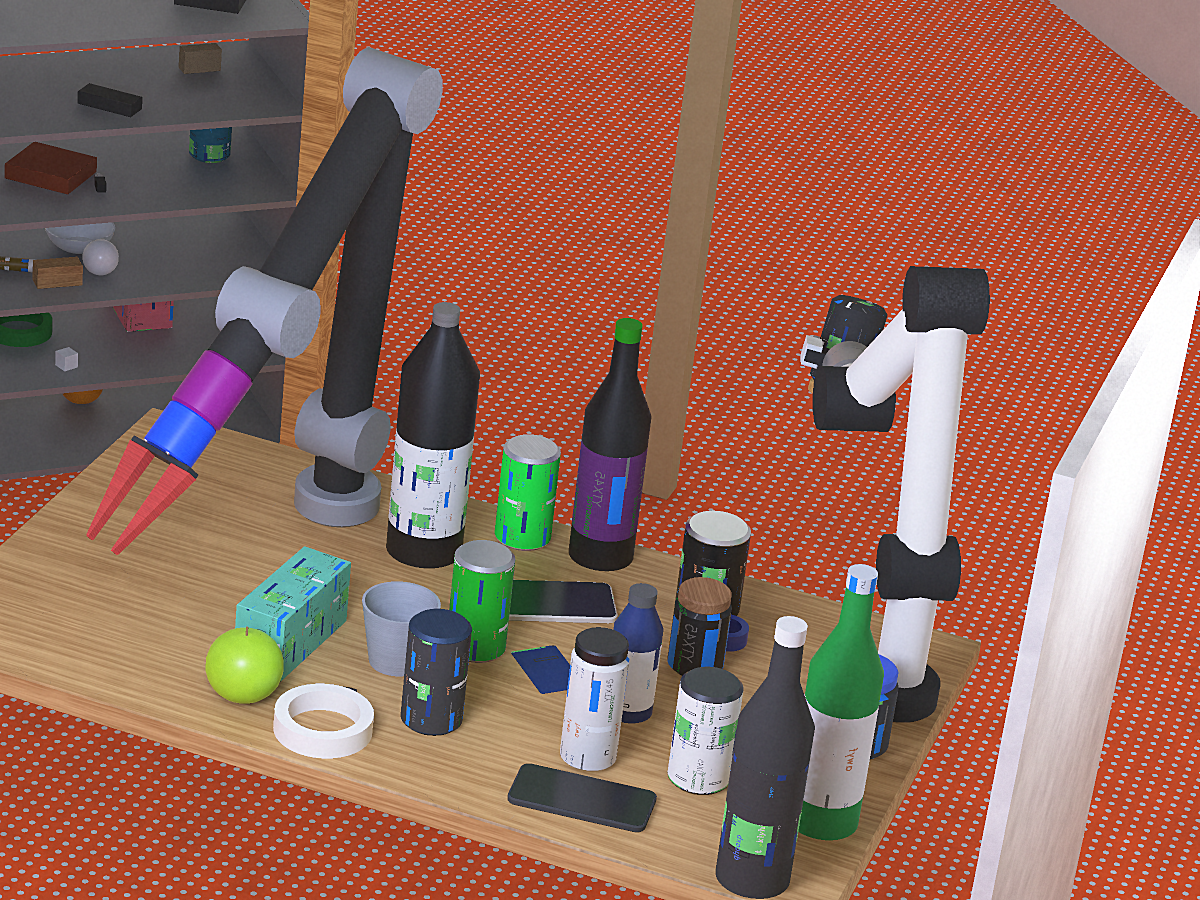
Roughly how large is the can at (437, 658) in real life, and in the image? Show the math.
Real size: about 13.5 cm
Edge pixels: (430, 735), (442, 609)
Size in pixels = sqrt((442 - 430)^2 + (735 - 609)^2) = 127 px
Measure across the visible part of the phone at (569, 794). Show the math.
Real size: about 14.5 cm
Edge pixels: (513, 782), (650, 813)
Size in pixels = sqrt((650 - 513)^2 + (813 - 782)^2) = 140 px
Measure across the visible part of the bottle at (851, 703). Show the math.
Real size: about 7.5 cm
Edge pixels: (805, 695), (878, 708)
Size in pixels = sqrt((878 - 805)^2 + (708 - 695)^2) = 74 px
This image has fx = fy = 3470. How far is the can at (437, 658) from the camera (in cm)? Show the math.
Distance from the camera = focal length * real size / size in pixels = 3470 * 13.5 / 127 = 368.9 cm
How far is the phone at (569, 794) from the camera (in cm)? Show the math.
Distance from the camera = focal length * real size / size in pixels = 3470 * 14.5 / 140 = 359.4 cm
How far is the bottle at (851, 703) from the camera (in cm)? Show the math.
Distance from the camera = focal length * real size / size in pixels = 3470 * 7.5 / 74 = 351.7 cm
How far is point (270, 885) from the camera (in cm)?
463.9
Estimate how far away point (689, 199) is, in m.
5.395
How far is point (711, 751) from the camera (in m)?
3.580
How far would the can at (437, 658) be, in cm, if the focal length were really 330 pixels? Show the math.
Distance from the camera = focal length * real size / size in pixels = 330 * 13.5 / 127 = 35.1 cm
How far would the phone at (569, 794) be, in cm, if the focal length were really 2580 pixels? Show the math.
Distance from the camera = focal length * real size / size in pixels = 2580 * 14.5 / 140 = 267.2 cm
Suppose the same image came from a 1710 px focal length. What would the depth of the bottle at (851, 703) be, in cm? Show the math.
Distance from the camera = focal length * real size / size in pixels = 1710 * 7.5 / 74 = 173.3 cm
